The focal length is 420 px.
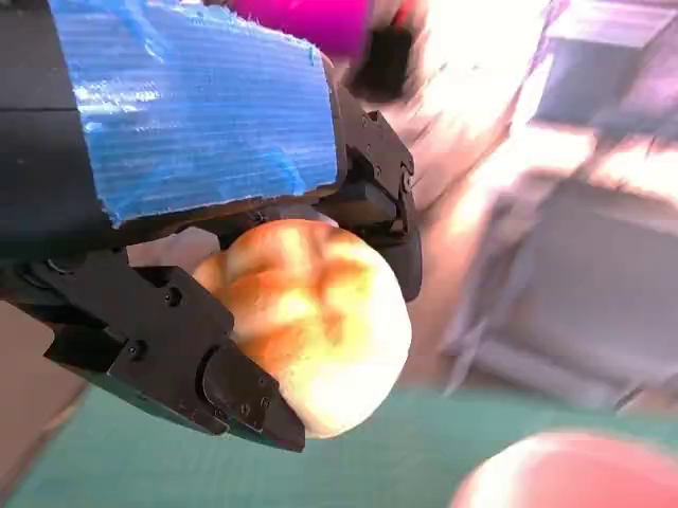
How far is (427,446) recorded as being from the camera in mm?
360

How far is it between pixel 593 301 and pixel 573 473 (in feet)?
2.233

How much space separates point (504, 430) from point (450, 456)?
0.237ft

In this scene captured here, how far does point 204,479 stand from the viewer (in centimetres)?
29.6

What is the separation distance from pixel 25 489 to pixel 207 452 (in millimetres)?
113

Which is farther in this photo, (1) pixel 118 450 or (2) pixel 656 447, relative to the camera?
(2) pixel 656 447

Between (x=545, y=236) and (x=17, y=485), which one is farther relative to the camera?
(x=545, y=236)

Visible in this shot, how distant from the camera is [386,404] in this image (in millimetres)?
398

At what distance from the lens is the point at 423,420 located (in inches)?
15.21

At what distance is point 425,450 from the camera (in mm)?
356

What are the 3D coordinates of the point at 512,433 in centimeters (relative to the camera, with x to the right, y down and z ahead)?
(16.4, 16.6, 38.7)

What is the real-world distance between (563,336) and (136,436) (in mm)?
856

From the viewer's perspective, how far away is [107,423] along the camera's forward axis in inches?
12.72

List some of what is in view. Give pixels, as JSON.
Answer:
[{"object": "roll", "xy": [313, 316]}]

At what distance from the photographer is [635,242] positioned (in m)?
0.740

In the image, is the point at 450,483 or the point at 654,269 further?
the point at 654,269

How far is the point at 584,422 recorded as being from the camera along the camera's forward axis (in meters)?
0.416

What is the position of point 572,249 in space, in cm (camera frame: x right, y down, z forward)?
(44.8, -1.4, 78.7)
